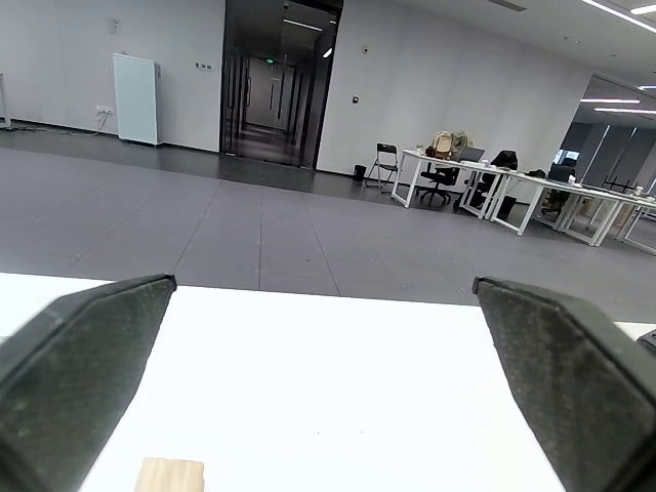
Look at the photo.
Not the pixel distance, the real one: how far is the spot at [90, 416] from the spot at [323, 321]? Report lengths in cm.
32.5 cm
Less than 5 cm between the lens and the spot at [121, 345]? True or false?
false
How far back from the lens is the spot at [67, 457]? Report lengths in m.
0.055 m
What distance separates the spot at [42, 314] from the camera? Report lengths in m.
0.059 m
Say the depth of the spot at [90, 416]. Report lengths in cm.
6.2 cm
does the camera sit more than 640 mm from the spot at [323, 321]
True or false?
false
